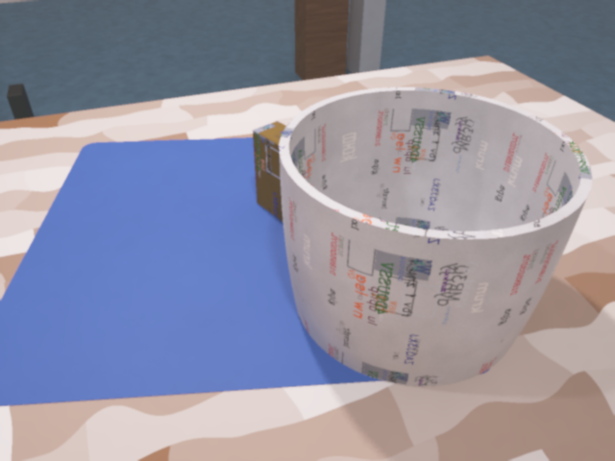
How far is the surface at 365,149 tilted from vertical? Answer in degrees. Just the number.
2
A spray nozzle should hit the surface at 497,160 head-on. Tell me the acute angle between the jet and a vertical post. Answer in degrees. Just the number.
88
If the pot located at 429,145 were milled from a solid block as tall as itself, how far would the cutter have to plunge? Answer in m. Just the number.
0.099
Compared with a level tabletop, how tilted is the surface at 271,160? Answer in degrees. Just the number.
90
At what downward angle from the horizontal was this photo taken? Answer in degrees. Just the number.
38
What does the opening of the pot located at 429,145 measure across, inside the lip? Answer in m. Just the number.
0.141
